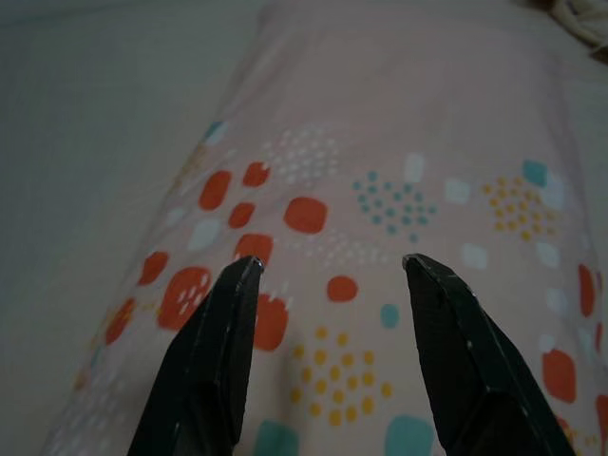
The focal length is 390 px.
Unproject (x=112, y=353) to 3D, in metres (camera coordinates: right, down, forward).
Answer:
(-0.131, 0.085, 0.260)

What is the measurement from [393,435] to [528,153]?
24.9 cm

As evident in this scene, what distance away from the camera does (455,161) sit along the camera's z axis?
1.017ft

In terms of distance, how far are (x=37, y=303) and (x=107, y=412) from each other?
254mm

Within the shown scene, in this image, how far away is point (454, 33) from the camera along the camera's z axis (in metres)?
0.398

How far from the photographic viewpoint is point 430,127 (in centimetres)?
32.6

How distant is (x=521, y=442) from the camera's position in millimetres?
62

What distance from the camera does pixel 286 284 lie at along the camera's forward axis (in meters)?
0.257

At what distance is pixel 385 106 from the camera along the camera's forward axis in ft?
1.104

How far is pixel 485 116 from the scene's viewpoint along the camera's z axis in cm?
33.7

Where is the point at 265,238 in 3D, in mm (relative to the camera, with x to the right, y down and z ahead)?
(-30, 8, 274)

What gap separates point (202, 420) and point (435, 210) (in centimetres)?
24.9

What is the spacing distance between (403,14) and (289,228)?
293 millimetres

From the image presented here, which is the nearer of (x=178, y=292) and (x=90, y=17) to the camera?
(x=178, y=292)

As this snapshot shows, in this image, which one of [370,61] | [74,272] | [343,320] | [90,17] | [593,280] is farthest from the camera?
[90,17]

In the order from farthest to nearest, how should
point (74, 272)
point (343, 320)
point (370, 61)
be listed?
point (74, 272), point (370, 61), point (343, 320)

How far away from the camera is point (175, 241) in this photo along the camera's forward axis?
29.9cm

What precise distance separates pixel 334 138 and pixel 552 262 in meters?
0.187

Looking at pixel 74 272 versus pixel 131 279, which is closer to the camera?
pixel 131 279

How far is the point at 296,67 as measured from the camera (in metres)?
0.372

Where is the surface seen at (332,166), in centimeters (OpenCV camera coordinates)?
(1.9, -4.7, 30.3)

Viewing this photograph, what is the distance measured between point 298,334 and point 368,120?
7.41 inches

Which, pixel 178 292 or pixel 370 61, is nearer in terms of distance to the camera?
pixel 178 292
